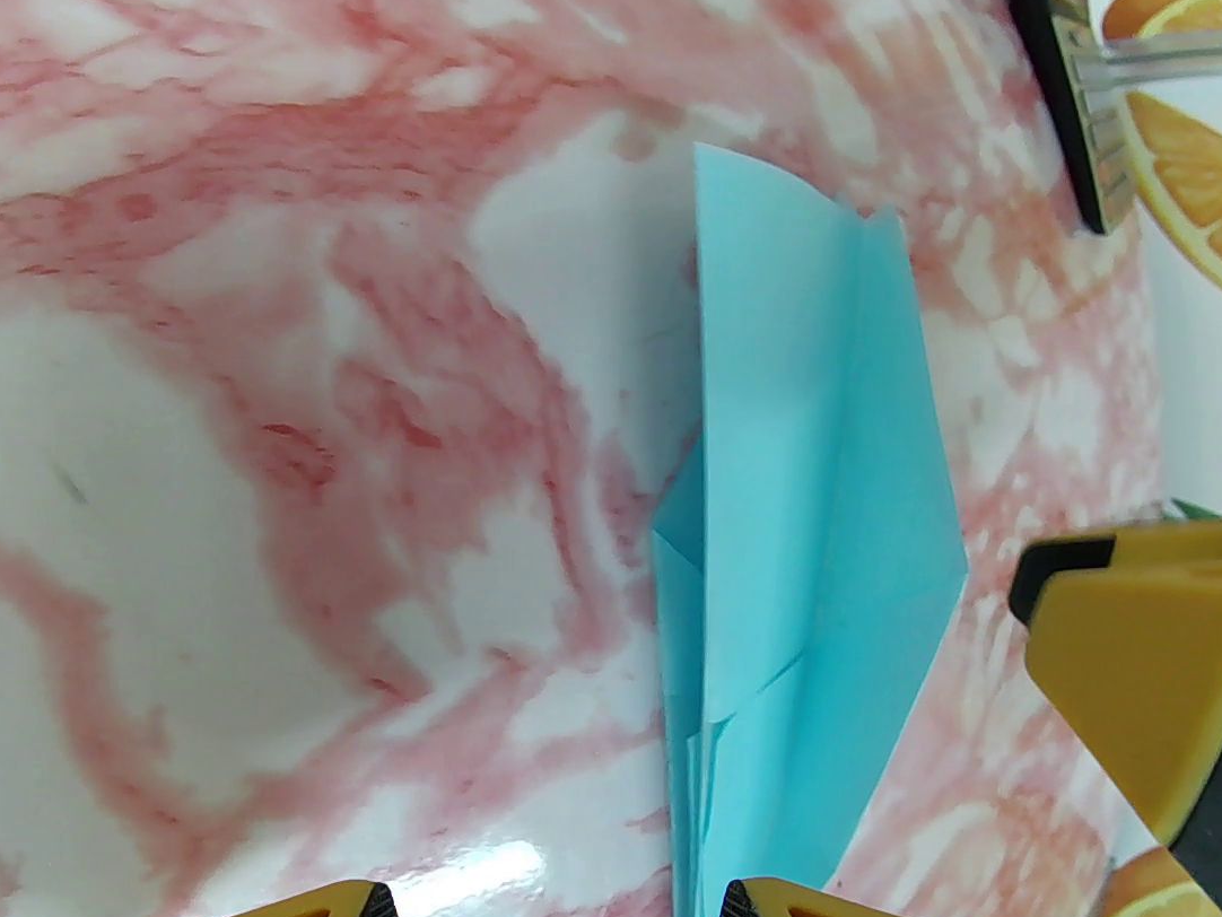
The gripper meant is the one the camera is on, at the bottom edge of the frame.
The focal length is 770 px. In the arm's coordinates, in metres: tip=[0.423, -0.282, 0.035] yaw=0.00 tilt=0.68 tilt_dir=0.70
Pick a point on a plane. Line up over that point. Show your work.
Plane: pixel (812, 489)
Spot straight below the gripper: (417, 815)
Offset right in the image ≈ 0.079 m
Offset up in the image ≈ 0.052 m
Image right, in the arm's axes = (cos(yaw), sin(yaw)) = (cos(0.00), sin(0.00)) = (1.000, 0.000)
Image up, in the arm's axes = (-sin(yaw), cos(yaw)) = (0.000, 1.000)
Move = offset right × image right + offset up × image up = 0.079 × (1.000, 0.000) + 0.052 × (0.000, 1.000) = (0.079, 0.052) m
Goal = tip + move = (0.423, -0.282) + (0.079, 0.052) = (0.502, -0.230) m
Distance to move = √(0.079² + 0.052²) = 0.095 m
Already lined up (within 0.02 m)? 0.095 ≥ 0.02, so no
